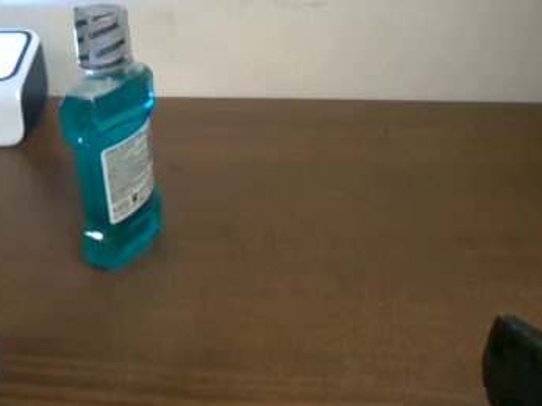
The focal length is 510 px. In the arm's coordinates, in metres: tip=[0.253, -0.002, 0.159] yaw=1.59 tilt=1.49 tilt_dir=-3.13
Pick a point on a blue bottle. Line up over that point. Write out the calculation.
Blue bottle: pixel (106, 106)
Where the gripper would land: below the picture
Gap right in the picture: about -0.077 m
Gap up in the picture: about 0.212 m
Picture right, in the arm's axes = (cos(yaw), sin(yaw)) = (cos(1.59), sin(1.59)) = (-0.019, 1.000)
Picture up, in the arm's axes = (-sin(yaw), cos(yaw)) = (-1.000, -0.019)
Move = gap right * picture right + gap up * picture up = -0.077 * (-0.019, 1.000) + 0.212 * (-1.000, -0.019) = (-0.211, -0.081) m
New position = tip + move = (0.253, -0.002) + (-0.211, -0.081) = (0.042, -0.083) m
Distance to move = sqrt((-0.211)^2 + (-0.081)^2) = 0.226 m
Already lined up (within 0.02 m)? 0.226 >= 0.02, so no
